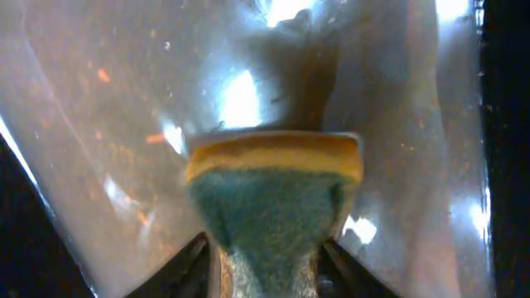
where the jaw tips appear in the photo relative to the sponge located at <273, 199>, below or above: Below.
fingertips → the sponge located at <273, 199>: 2.5 cm.
